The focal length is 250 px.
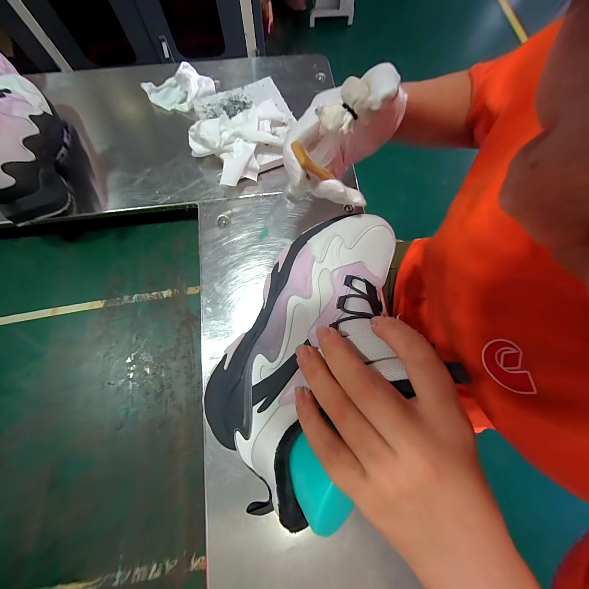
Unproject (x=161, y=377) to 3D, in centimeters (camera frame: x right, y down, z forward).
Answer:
(-17.3, 10.8, 32.6)

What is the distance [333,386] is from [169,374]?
0.873 ft

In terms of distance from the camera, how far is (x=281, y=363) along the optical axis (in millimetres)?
195

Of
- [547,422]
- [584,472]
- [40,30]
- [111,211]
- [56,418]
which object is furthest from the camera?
[40,30]

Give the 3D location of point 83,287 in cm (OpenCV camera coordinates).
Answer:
(-30.4, -1.0, 35.9)

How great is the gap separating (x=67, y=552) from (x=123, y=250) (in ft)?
1.18

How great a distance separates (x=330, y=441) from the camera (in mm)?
134

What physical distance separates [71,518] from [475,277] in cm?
49.6

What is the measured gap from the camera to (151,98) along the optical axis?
1.324 ft

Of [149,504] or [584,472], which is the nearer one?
[584,472]

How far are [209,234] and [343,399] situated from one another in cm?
29.1

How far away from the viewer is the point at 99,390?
0.32 meters

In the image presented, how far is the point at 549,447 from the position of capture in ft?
0.57

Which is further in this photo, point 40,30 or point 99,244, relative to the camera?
point 40,30

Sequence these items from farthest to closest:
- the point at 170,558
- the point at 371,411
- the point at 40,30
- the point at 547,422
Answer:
1. the point at 40,30
2. the point at 170,558
3. the point at 547,422
4. the point at 371,411

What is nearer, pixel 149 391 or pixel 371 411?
pixel 371 411

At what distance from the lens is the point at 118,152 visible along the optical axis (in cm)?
39.0

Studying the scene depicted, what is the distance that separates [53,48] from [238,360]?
1.81 m

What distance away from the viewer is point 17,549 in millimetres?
270

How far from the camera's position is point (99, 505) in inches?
11.20

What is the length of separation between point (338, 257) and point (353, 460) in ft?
0.54

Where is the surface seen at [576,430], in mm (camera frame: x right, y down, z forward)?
(179, 86, 158)

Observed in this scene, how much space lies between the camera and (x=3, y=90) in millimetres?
316
